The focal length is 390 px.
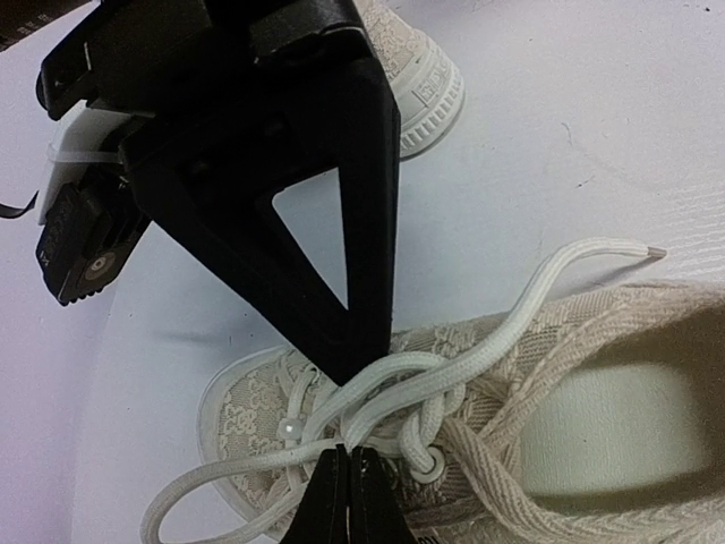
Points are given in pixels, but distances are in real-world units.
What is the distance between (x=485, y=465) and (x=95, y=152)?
0.449ft

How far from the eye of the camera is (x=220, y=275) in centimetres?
9.1

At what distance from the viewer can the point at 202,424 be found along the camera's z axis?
0.164m

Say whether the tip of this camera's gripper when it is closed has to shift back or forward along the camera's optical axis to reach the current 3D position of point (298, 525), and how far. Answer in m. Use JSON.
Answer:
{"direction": "back", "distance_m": 0.035}

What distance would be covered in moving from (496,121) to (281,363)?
0.544 feet

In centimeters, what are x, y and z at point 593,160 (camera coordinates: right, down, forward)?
(11.1, -4.8, 15.0)

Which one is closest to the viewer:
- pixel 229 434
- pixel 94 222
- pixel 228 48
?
pixel 228 48

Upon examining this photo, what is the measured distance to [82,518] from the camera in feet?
1.116

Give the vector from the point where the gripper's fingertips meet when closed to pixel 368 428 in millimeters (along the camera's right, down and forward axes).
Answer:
(4, -12, -5)

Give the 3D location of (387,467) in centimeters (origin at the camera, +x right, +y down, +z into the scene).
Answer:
(0.8, 4.8, 8.4)

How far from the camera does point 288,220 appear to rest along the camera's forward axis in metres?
0.273

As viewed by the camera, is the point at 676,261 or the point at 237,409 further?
the point at 237,409

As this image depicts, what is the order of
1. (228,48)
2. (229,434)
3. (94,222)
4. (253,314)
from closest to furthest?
1. (228,48)
2. (94,222)
3. (229,434)
4. (253,314)

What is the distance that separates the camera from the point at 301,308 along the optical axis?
0.096 meters

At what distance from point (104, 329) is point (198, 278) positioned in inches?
10.54

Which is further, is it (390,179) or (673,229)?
(673,229)

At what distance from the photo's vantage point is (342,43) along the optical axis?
61 mm

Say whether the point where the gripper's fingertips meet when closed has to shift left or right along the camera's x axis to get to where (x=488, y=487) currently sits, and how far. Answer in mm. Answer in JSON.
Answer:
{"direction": "right", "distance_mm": 27}

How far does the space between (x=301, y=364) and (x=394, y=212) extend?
83 millimetres

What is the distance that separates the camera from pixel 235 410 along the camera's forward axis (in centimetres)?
16.0

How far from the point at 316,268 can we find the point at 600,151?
171mm

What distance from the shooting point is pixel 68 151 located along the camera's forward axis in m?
0.092

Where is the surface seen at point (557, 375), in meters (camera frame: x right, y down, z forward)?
(0.045, 0.024, 0.074)

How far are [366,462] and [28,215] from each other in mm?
595

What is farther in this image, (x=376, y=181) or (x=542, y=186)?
(x=542, y=186)

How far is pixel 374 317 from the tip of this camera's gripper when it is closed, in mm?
39

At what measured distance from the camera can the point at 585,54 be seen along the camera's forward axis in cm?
17.0
